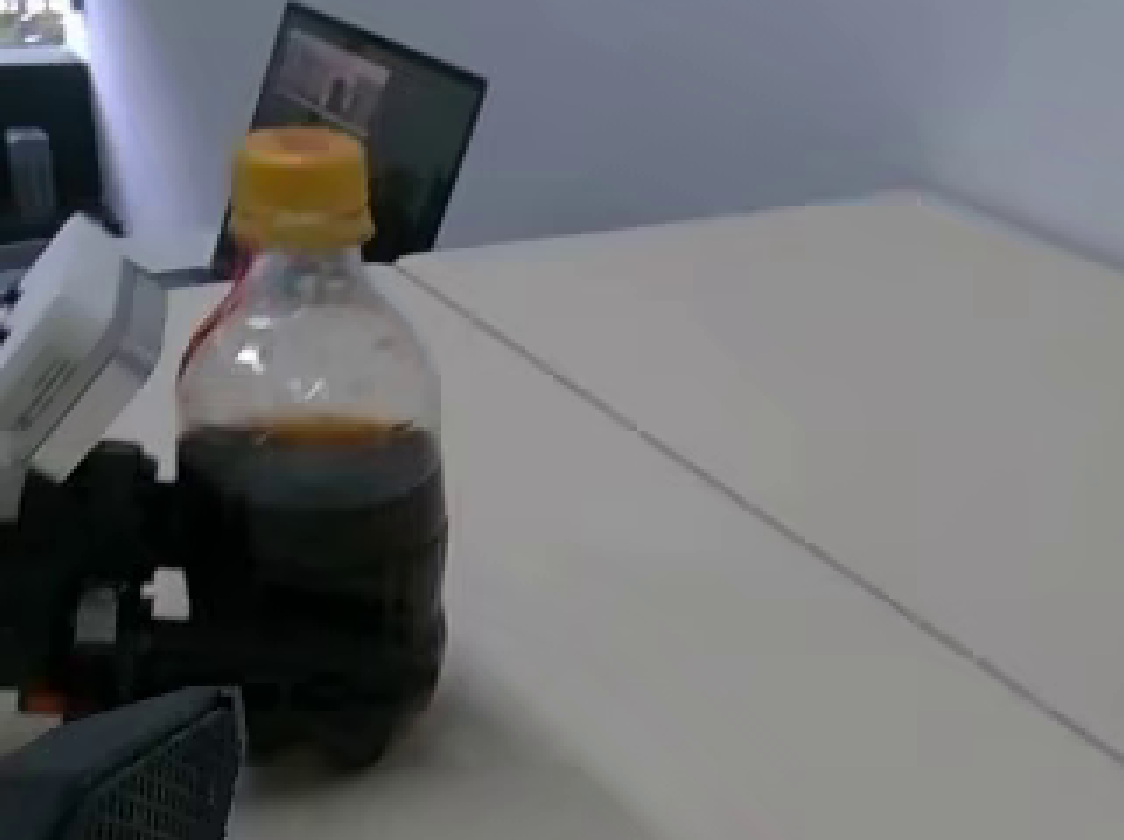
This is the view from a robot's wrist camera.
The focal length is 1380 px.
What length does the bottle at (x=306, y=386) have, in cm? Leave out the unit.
14.8
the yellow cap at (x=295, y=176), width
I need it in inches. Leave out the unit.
1.1
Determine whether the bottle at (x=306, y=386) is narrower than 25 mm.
No
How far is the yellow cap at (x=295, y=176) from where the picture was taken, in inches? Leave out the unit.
11.7
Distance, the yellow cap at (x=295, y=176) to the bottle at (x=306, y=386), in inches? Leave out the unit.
1.8
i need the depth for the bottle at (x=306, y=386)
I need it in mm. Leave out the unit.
313
